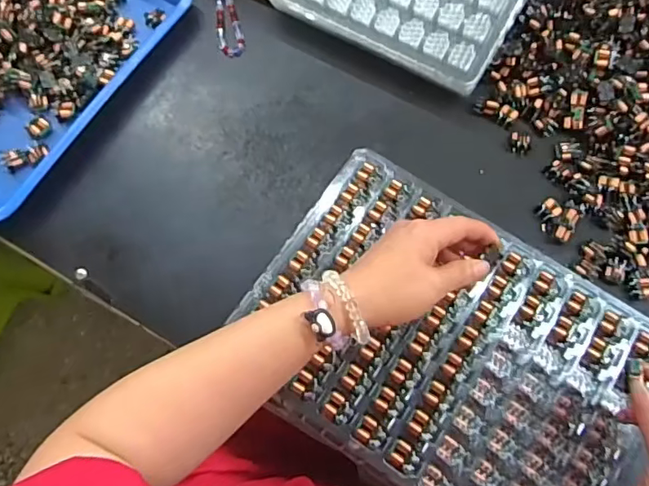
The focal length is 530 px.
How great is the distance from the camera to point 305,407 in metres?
0.450

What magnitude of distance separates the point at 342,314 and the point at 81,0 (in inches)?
18.80

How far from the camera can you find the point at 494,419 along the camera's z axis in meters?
0.455

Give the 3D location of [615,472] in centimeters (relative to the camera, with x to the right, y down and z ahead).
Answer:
(23.5, 18.4, 43.8)

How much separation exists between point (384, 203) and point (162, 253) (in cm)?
22.0

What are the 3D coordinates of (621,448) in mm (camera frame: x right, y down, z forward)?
(243, 167, 443)

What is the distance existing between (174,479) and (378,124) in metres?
0.379

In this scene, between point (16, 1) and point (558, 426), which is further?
point (16, 1)

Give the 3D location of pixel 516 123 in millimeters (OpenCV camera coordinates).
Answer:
(202, -127, 556)

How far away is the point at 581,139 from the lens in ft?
1.806

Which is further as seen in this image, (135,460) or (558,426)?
(558,426)

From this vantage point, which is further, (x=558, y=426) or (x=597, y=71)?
(x=597, y=71)

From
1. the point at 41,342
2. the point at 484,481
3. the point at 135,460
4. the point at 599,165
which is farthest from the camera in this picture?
the point at 41,342

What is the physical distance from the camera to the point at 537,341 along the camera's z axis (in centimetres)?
47.2

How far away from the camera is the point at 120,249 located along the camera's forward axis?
522 mm

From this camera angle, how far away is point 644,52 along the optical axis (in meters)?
0.533

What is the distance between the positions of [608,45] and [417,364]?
38.8cm

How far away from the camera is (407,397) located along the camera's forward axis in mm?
450

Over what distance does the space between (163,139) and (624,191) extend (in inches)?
18.51

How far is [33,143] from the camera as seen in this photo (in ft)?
1.758

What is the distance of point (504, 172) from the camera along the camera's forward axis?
0.549m

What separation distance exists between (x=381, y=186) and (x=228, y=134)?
0.172m

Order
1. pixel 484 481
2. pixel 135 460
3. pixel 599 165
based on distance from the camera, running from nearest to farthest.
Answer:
pixel 135 460 < pixel 484 481 < pixel 599 165
